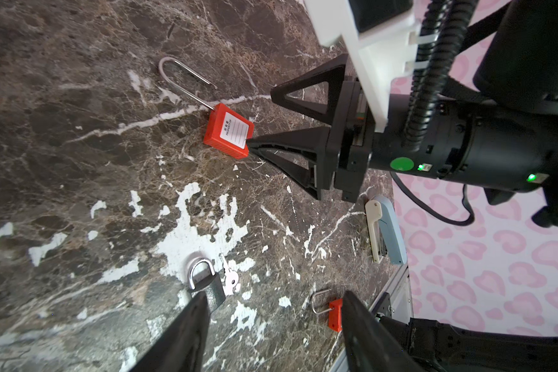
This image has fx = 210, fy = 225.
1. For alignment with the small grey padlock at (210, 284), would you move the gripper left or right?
left
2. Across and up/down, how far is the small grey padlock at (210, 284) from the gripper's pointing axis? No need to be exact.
left 6 centimeters, down 9 centimeters
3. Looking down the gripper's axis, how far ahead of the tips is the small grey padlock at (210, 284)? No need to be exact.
roughly 8 centimeters
